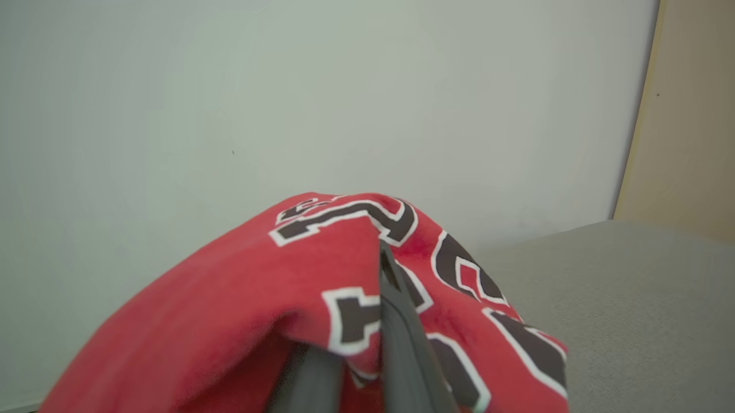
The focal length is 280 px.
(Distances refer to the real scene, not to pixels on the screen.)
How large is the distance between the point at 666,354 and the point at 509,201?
63.1cm

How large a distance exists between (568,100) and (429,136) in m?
0.487

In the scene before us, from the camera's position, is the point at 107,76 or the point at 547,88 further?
the point at 547,88

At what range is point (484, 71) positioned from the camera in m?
0.734

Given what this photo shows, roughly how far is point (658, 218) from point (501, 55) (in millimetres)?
773

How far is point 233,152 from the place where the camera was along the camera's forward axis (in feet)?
2.028

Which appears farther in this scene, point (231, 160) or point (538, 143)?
point (538, 143)

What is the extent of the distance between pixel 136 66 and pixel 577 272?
907 millimetres

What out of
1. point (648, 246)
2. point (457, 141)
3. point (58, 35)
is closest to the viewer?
point (58, 35)

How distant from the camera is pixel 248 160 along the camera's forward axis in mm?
633

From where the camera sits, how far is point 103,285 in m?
0.611

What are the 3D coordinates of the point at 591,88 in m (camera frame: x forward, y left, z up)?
(0.856, -0.710, 0.438)

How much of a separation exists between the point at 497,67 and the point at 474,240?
493 mm

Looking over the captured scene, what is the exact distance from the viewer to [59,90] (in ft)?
1.599

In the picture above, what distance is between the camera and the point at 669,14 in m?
0.768

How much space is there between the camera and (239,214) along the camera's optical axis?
661 millimetres

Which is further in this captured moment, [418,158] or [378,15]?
[418,158]

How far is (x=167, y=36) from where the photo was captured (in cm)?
51.7

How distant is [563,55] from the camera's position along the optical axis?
2.593 feet

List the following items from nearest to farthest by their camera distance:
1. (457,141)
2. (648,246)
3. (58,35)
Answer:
(58,35) < (648,246) < (457,141)

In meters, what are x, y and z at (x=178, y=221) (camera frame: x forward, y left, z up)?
(0.624, 0.419, 0.015)

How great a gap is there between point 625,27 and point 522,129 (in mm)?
483

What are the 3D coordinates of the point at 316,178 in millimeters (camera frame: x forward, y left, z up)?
(694, 123, 122)
